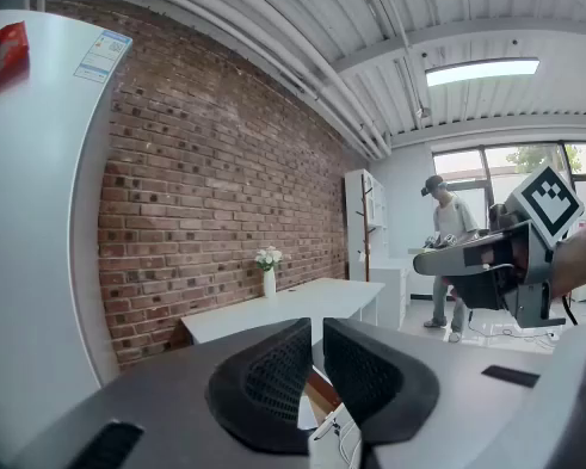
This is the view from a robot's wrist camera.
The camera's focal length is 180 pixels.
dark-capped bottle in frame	no
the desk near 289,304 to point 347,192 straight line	5.1 ft
